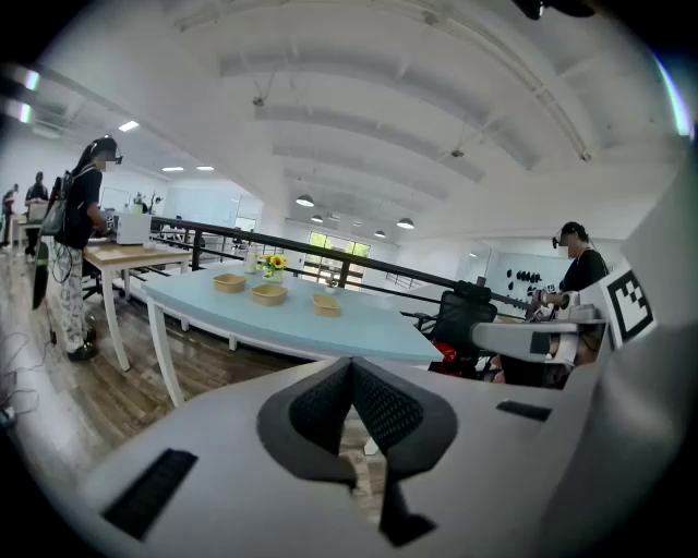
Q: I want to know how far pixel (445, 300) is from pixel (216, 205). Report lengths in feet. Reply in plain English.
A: The segment joining pixel (445, 300) and pixel (216, 205) has a length of 21.9 ft.
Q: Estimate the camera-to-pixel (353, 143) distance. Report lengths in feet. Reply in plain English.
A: The range from the camera to pixel (353, 143) is 10.7 ft.
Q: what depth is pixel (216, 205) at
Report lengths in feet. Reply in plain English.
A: Pixel (216, 205) is at a depth of 14.5 ft.
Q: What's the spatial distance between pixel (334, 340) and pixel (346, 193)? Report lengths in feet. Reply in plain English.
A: Measured point to point, pixel (334, 340) and pixel (346, 193) are 18.6 ft apart.
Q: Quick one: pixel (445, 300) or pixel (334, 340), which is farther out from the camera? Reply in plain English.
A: In this photo, of pixel (334, 340) and pixel (445, 300), the more distant one is pixel (445, 300).
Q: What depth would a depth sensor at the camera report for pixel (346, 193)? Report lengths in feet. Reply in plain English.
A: In camera coordinates, pixel (346, 193) has a depth of 17.2 ft.
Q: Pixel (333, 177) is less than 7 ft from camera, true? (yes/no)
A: no
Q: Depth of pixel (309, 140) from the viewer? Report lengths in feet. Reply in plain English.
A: In camera coordinates, pixel (309, 140) has a depth of 10.9 ft.
